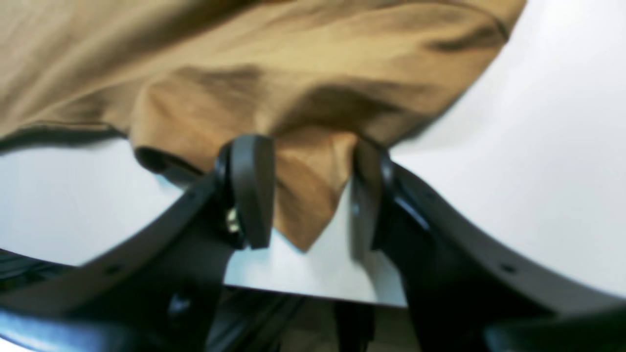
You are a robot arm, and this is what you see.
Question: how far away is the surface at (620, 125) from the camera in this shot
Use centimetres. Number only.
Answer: 9.8

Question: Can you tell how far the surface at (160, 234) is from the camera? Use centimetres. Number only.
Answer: 6.6

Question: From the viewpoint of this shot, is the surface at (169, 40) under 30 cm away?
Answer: Yes

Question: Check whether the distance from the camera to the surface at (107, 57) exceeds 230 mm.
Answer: No

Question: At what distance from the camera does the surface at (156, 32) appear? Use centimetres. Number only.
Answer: 13.0

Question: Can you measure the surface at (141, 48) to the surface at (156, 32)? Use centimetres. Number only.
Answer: 1.2

